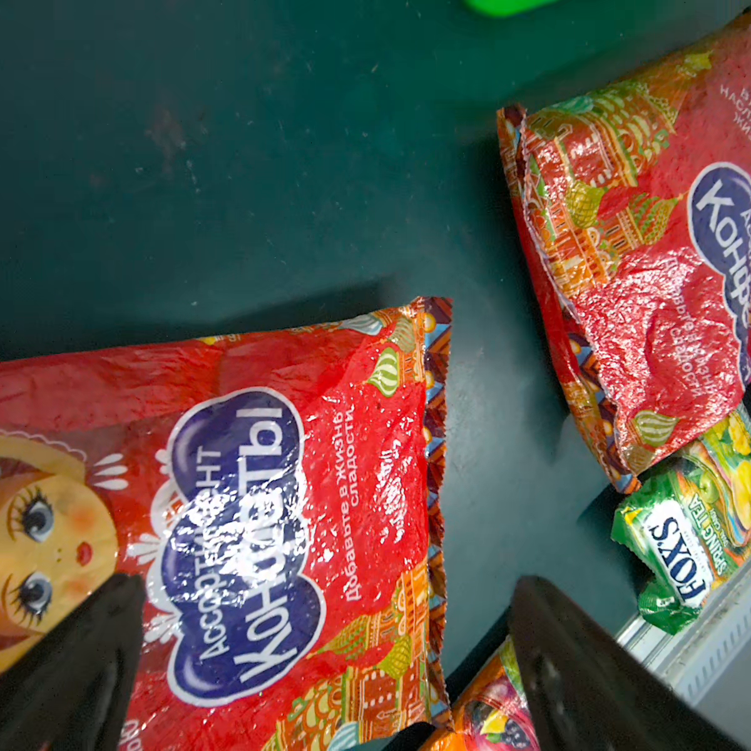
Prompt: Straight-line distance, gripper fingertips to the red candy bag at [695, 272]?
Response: My estimate: 24.9 cm.

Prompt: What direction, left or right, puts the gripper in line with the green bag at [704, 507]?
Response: From what I can see, right.

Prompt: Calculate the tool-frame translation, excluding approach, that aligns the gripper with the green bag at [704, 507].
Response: Shift 27.1 cm right and 13.5 cm down.

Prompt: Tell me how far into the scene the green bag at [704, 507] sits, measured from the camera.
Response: I'd say 30.4 cm.

